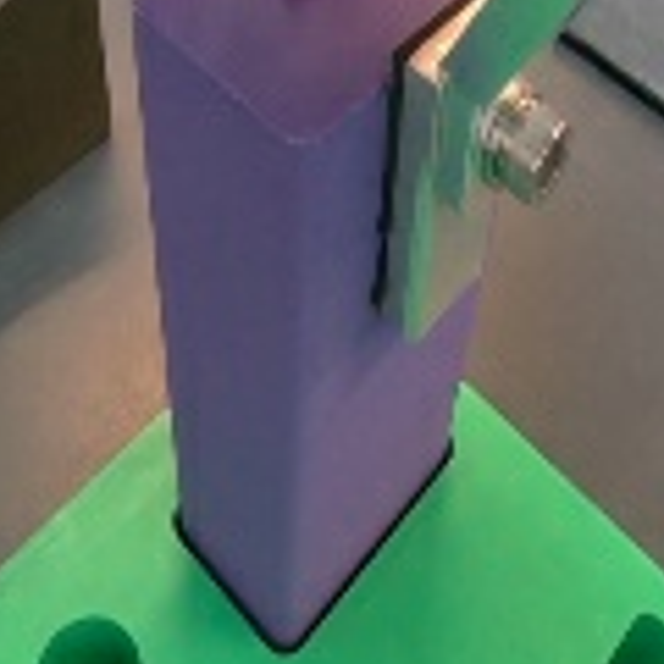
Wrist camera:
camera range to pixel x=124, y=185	316 millimetres
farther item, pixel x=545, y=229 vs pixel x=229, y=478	pixel x=545, y=229
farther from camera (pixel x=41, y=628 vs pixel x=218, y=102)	pixel x=41, y=628
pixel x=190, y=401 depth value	166 millimetres
